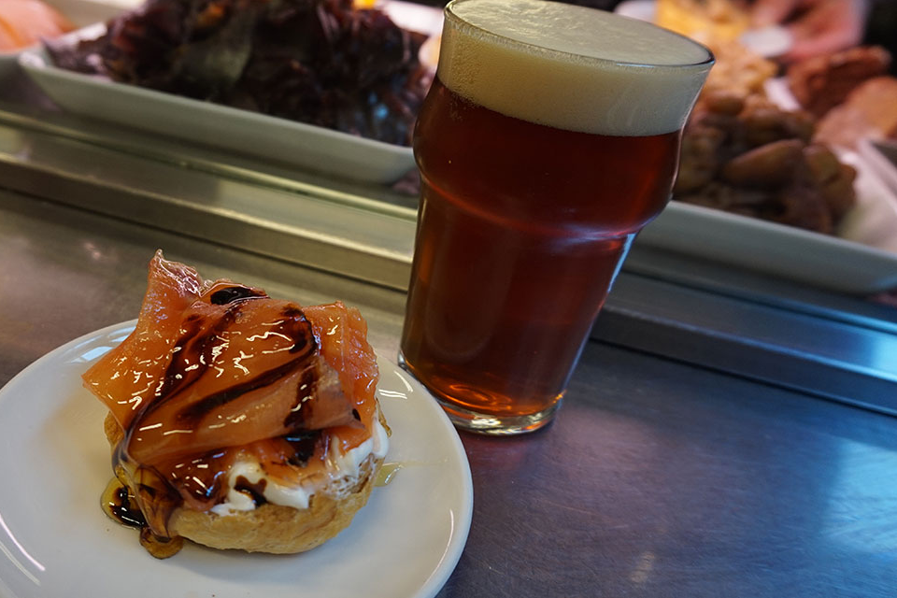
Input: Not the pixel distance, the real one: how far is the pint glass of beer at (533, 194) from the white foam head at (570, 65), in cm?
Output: 3.7 cm.
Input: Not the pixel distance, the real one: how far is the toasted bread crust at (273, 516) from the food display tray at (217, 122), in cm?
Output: 21.5 cm.
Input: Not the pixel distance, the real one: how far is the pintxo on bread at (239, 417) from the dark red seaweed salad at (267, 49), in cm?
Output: 24.7 cm.
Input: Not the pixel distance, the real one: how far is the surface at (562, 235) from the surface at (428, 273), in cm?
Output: 5.1 cm.
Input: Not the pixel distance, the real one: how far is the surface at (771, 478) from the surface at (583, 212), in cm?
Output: 12.4 cm.
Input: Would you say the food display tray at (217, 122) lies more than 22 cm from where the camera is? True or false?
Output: True.
